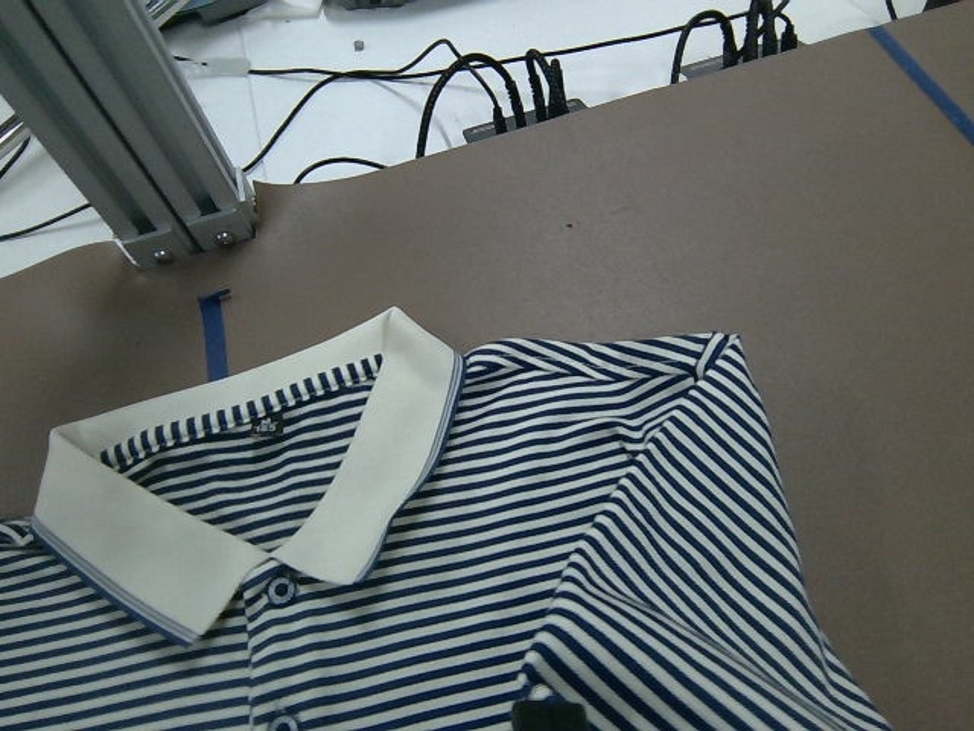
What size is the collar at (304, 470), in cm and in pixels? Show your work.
Physical size ≈ 16.7 cm
Opposite edges: (61, 557), (448, 420)
Apparent size = √((448 − 61)² + (557 − 420)²) = 411 px
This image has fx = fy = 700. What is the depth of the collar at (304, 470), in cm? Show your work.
Distance = focal length × physical size ÷ apparent size = 700 × 16.7 ÷ 411 = 28.4 cm
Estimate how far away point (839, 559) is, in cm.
26.3
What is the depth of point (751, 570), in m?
0.24
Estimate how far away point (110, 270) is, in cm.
37.3
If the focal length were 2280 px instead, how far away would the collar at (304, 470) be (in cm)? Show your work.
Distance = focal length × physical size ÷ apparent size = 2280 × 16.7 ÷ 411 = 92.6 cm
